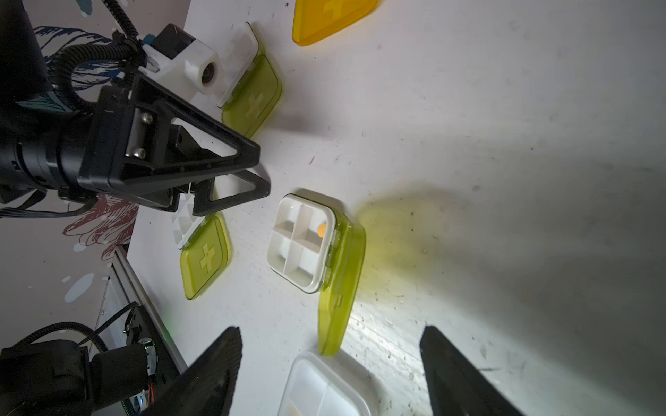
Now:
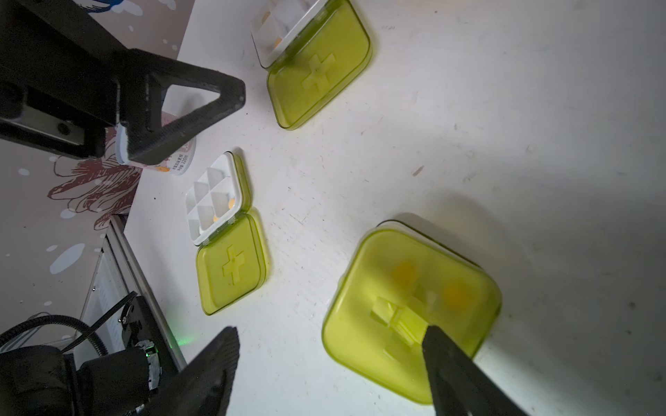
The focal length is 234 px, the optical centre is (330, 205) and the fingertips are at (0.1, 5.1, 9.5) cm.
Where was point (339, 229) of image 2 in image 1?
[272, 211]
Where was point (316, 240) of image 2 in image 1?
[258, 223]
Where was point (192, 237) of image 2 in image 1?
[176, 242]
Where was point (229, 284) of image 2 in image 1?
[205, 273]
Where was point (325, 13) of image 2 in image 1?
[254, 66]
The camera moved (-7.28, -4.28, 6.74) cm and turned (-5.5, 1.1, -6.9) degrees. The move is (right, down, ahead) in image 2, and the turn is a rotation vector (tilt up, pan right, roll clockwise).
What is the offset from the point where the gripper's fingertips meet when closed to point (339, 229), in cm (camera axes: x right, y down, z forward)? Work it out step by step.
Same point in image 1: (272, 211)
Lens distortion: small
Without the rotation = (272, 211) rotated by (5.5, -1.1, 6.9) degrees = (268, 181)
Disparity in x = 268 - 339 = -71 px
Pixels from centre = 268 - 330 = -62 px
Depth = (focal length × move right - pixels from centre × move ahead) / disparity = (234 × (-7.28) - (-62) × 6.74) / (-71) = (-1703.52 - (-417.88)) / (-71) = -1285.64 / (-71) = 18.1 cm
Right of the camera = (x - centre x) × depth / focal length = (339 - 330) × 18.1 / 234 = 0.7 cm
Down from the camera = (y - centre y) × depth / focal length = (229 - 205) × 18.1 / 234 = 1.9 cm
From the fingertips = (right, down, depth) - fingertips = (0.7, 1.9, 18.1) - (0.1, 5.1, 9.5) = (0.6, -3.2, 8.6) cm
Would closing now pinch that exact spot? no
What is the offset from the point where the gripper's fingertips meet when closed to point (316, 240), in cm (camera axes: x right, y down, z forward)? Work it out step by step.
Same point in image 1: (258, 223)
Lens distortion: small
Without the rotation = (258, 223) rotated by (5.5, -1.1, 6.9) degrees = (253, 192)
Disparity in x = 253 - 316 = -63 px
Pixels from centre = 253 - 330 = -77 px
Depth = (focal length × move right - pixels from centre × move ahead) / disparity = (234 × (-7.28) - (-77) × 6.74) / (-63) = (-1703.52 - (-518.98)) / (-63) = -1184.54 / (-63) = 18.8 cm
Right of the camera ≈ -1.2 cm
Down from the camera ≈ 2.6 cm
From the fingertips = (right, down, depth) - fingertips = (-1.2, 2.6, 18.8) - (0.1, 5.1, 9.5) = (-1.3, -2.5, 9.3) cm
Would closing now pinch that exact spot? no
